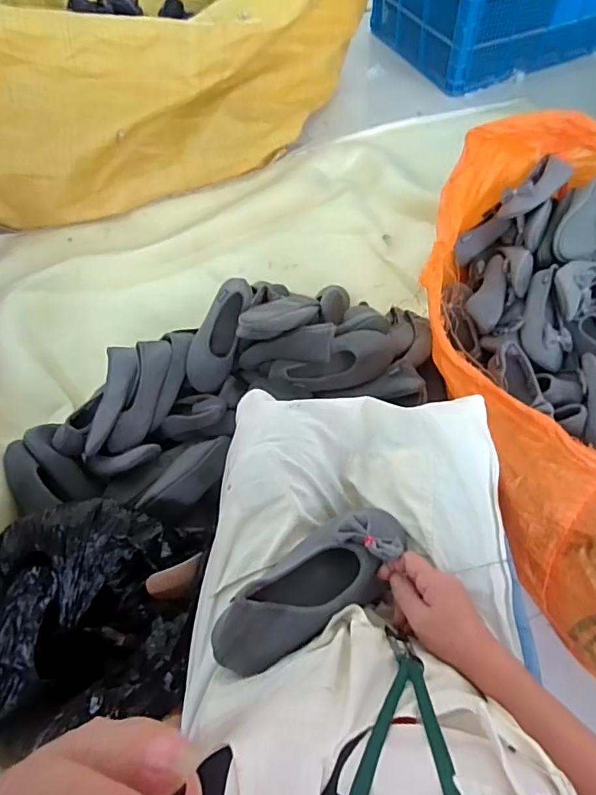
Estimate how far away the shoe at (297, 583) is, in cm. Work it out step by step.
Edges: (212, 652), (403, 528)
Physical size parallel to the image plane ≈ 23.6 cm
Apparent size = √((403 − 212)² + (652 − 528)²) = 228 px
Focal length ≈ 500 px
Depth = focal length × physical size ÷ apparent size = 500 × 23.6 ÷ 228 = 51.8 cm
